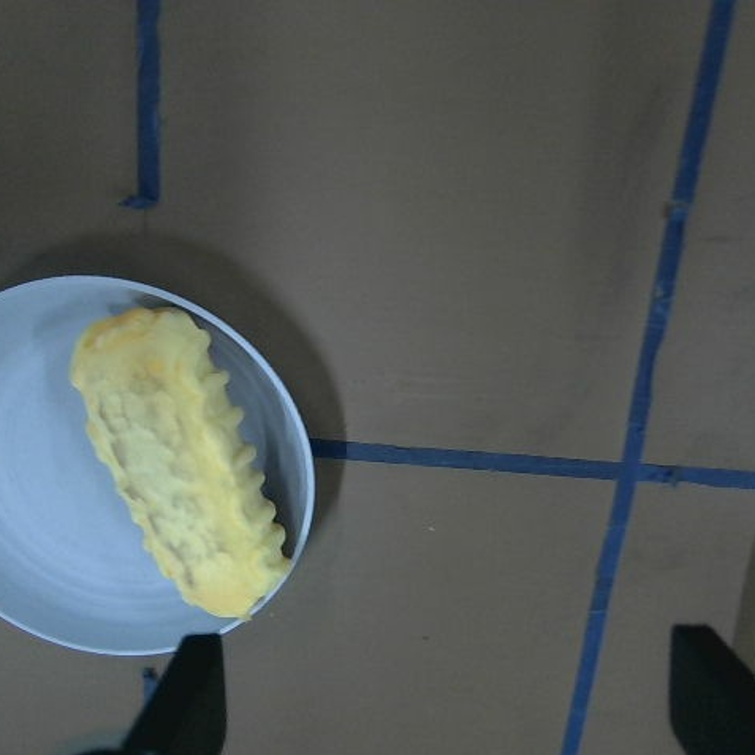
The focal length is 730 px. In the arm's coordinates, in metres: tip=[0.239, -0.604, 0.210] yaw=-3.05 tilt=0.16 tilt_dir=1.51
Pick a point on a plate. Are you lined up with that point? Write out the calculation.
Plate: pixel (21, 513)
Where the gripper would land: (423, 392)
Error right in the picture ≈ -0.212 m
Error up in the picture ≈ -0.065 m
Picture right, in the arm's axes = (cos(yaw), sin(yaw)) = (cos(-3.05), sin(-3.05)) = (-0.996, -0.091)
Picture up, in the arm's axes = (-sin(yaw), cos(yaw)) = (0.091, -0.996)
Move = error right * picture right + error up * picture up = -0.212 * (-0.996, -0.091) + (-0.065) * (0.091, -0.996) = (0.205, 0.084) m
Target = tip + move = (0.239, -0.604) + (0.205, 0.084) = (0.444, -0.520) m
Length of the move = sqrt(0.205^2 + 0.084^2) = 0.222 m
Lined up (within 0.02 m)? 0.222 >= 0.02, so no
